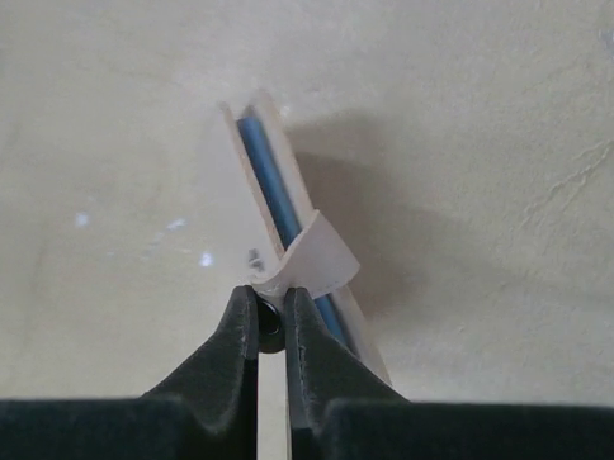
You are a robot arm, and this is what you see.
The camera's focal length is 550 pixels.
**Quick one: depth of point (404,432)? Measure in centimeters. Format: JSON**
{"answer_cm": 3.3}

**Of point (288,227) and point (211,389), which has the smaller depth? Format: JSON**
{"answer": "point (211,389)"}

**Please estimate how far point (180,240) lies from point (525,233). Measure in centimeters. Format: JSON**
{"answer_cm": 14.5}

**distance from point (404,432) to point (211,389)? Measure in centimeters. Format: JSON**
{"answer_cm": 5.2}

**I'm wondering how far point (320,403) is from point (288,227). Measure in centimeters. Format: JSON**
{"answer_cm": 9.9}

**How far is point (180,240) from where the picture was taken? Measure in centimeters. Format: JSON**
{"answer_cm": 25.1}

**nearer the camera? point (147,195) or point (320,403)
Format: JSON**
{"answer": "point (320,403)"}

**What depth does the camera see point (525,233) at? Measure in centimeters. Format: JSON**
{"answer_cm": 20.5}

